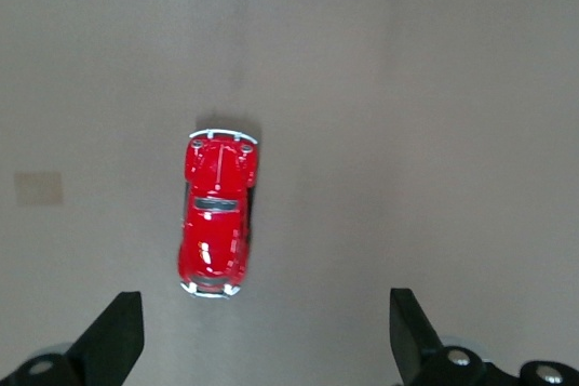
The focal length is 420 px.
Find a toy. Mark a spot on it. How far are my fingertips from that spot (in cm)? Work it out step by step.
Where the fingertips would meet: pixel (268, 298), depth ≈ 16.4 cm
Toy: pixel (217, 212), depth ≈ 25.5 cm
Ahead = object depth − fingertip depth = 25.5 − 16.4 = 9.1 cm
Right of the fingertips ≈ -3.7 cm
Down from the fingertips ≈ -1.8 cm
Total distance = √(ahead² + right² + down²) = √(9.1² + (-3.7)² + (-1.8)²) = 10.0 cm
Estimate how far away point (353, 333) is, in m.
0.32
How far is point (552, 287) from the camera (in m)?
0.33
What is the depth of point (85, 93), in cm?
26.6
